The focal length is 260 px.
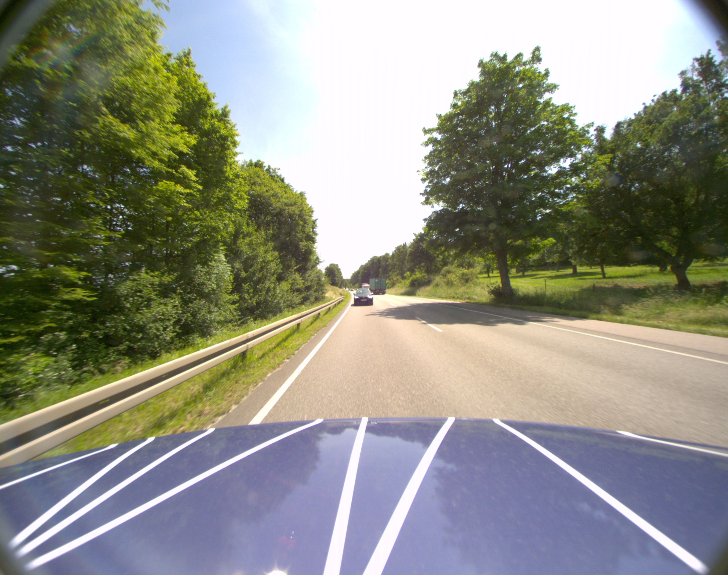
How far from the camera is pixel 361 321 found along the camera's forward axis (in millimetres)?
12749

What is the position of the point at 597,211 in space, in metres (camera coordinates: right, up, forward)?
(18.69, 6.33, 20.57)

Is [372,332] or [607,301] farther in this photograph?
[607,301]

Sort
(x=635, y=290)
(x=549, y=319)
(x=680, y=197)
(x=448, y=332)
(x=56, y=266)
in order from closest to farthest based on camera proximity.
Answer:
(x=56, y=266) < (x=448, y=332) < (x=549, y=319) < (x=680, y=197) < (x=635, y=290)

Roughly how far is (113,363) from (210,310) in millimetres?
4372

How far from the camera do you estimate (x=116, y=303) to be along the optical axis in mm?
5924

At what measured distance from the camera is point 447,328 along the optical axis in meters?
10.1

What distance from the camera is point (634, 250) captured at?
59.8 feet

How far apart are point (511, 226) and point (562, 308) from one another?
6.29 metres

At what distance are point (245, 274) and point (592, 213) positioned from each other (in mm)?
26482

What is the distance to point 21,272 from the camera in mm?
4697

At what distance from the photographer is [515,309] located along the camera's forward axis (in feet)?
58.3

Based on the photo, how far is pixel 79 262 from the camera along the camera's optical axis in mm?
5527

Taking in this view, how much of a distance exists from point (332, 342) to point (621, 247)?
24184 mm

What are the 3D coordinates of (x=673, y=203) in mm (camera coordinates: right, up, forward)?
(23887, 6744, 19798)

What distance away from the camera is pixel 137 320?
7.01 metres

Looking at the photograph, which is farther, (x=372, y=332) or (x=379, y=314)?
(x=379, y=314)

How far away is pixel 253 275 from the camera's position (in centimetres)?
1275

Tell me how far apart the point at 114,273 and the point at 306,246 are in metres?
13.1

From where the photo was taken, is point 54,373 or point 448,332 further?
point 448,332

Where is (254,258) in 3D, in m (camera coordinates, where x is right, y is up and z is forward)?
(-5.57, 1.59, 12.88)

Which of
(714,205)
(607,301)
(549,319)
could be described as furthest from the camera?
(714,205)

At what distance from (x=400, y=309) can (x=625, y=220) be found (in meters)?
19.9
